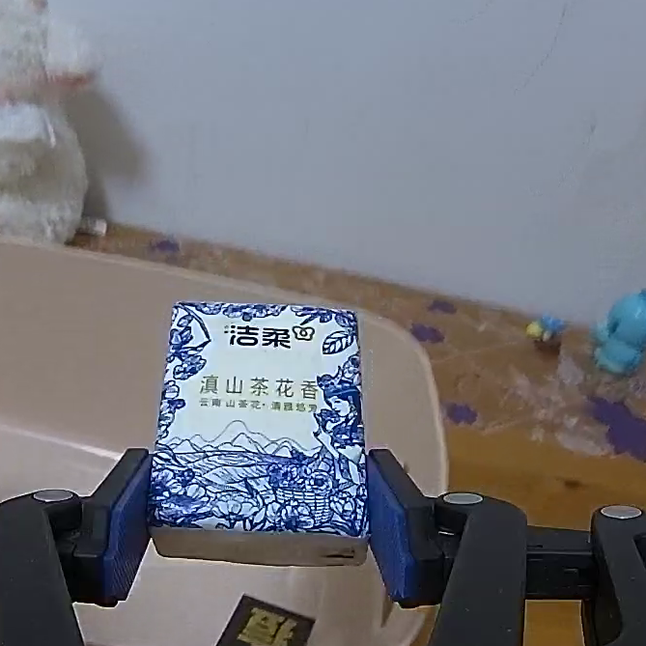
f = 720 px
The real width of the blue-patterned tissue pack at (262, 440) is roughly 1.6 inches.
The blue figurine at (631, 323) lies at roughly 21.4 inches from the camera.
